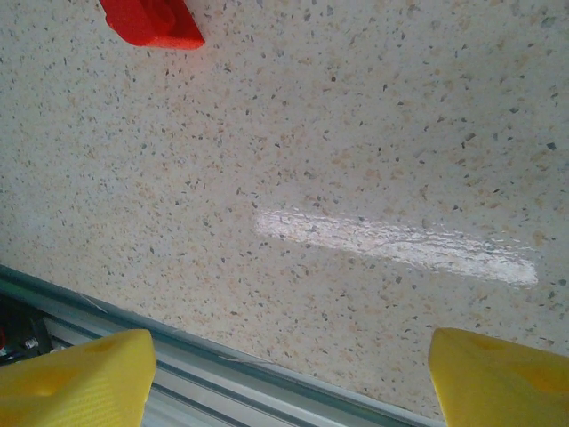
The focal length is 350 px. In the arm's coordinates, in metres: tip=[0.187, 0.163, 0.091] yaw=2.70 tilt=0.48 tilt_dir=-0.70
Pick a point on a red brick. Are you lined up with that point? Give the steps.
Red brick: at (150, 22)
Spot straight below the gripper: (370, 236)
Error right in the image ≈ -0.090 m
Error up in the image ≈ 0.092 m
Image right, in the arm's axes = (cos(yaw), sin(yaw)) = (cos(2.70), sin(2.70)) = (-0.904, 0.427)
Image up, in the arm's axes = (-sin(yaw), cos(yaw)) = (-0.427, -0.904)
Move = error right * image right + error up * image up = -0.090 * (-0.904, 0.427) + 0.092 * (-0.427, -0.904) = (0.042, -0.122) m
Target = tip + move = (0.187, 0.163) + (0.042, -0.122) = (0.229, 0.041) m
Distance to move = sqrt(0.042^2 + (-0.122)^2) = 0.129 m
Lined up (within 0.02 m)? 0.129 >= 0.02, so no
